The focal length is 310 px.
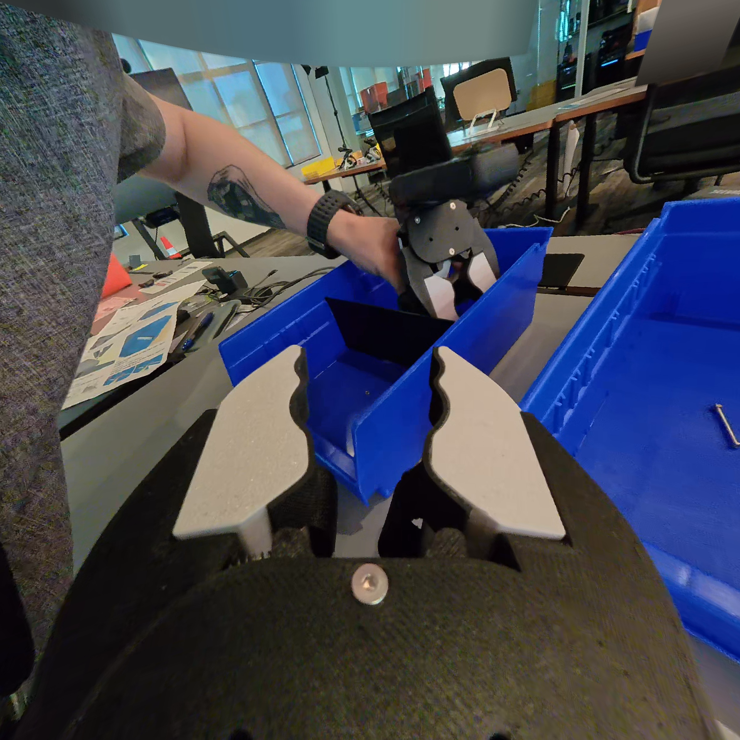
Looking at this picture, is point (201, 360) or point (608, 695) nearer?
point (608, 695)

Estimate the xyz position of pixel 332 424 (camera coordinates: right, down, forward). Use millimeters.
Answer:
(-40, 57, 324)

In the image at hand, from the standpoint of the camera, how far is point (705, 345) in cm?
26.6

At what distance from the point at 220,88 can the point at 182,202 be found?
3.969 metres

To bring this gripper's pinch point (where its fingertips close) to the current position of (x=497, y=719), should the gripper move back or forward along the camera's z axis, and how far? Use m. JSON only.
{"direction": "back", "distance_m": 0.107}

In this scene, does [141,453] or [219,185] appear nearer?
[219,185]

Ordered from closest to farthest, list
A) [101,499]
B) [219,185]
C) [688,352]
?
1. [688,352]
2. [219,185]
3. [101,499]

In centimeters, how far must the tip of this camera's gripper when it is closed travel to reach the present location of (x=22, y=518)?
23.9

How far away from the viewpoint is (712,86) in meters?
1.236

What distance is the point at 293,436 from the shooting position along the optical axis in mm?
82

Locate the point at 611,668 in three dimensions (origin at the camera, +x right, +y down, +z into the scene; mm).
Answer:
(32, 40, 42)

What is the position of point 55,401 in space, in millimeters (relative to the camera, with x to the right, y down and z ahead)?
(-205, 20, 202)

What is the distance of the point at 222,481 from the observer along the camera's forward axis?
7.0cm

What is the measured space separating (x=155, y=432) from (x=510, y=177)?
0.480m

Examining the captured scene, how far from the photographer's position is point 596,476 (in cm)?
21.3

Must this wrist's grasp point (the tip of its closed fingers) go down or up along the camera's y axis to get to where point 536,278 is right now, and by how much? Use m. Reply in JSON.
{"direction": "up", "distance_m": 0.083}

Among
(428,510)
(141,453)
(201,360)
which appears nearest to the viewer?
(428,510)

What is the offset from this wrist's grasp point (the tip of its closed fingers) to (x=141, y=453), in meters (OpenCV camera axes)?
(-0.284, 0.112, 0.241)

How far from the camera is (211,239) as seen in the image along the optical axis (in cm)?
200.4

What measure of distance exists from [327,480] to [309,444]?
189mm

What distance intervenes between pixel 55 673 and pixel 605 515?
96mm

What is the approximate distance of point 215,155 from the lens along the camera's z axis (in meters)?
0.309

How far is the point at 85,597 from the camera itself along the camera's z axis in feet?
0.168

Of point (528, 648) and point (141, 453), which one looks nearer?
point (528, 648)

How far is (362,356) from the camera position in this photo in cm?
39.8

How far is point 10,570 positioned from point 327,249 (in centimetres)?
33.1

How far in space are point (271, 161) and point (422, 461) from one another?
13.71 inches
